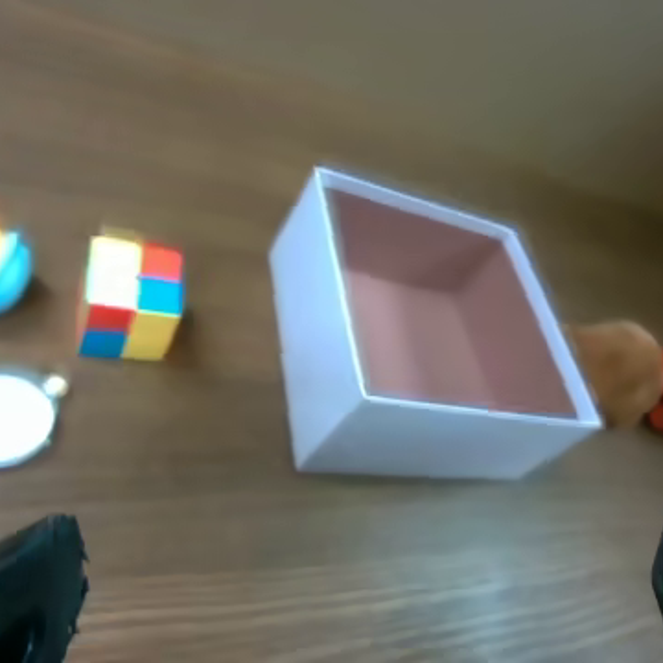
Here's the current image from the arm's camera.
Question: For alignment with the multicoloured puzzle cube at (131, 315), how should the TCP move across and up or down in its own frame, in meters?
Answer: Move the gripper 0.133 meters to the left and 0.064 meters down.

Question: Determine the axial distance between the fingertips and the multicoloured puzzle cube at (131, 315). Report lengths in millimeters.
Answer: About 229 millimeters.

